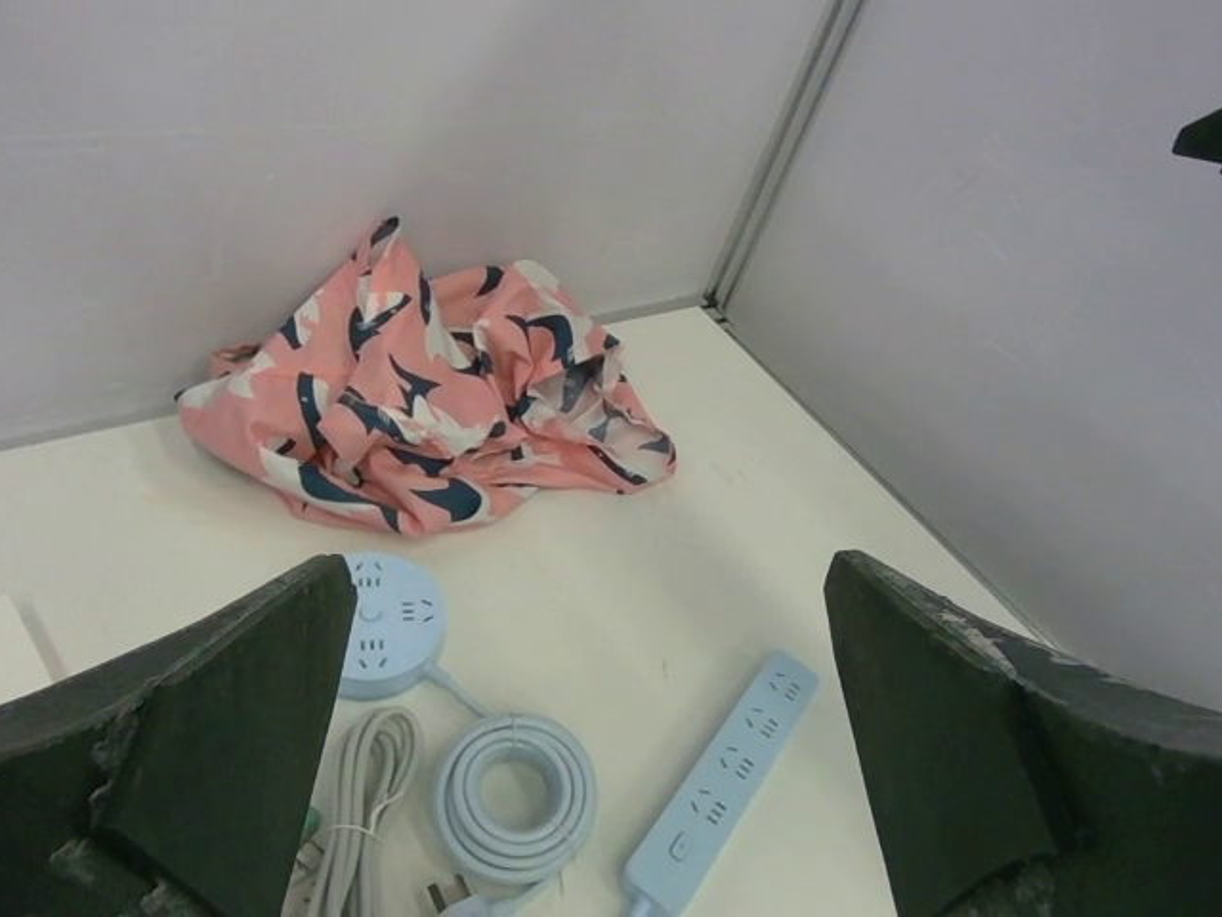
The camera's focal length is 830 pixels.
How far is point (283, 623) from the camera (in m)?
0.114
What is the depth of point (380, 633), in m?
0.582
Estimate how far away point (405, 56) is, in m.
0.635
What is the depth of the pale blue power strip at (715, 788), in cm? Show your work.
True size ≈ 4.2 cm
Opposite edges: (691, 773), (745, 807)
Size in pixels = √((745 − 691)² + (807 − 773)²) = 64 px
Distance from the camera = focal length × true size ÷ size in pixels = 830 × 4.2 ÷ 64 = 54.5 cm
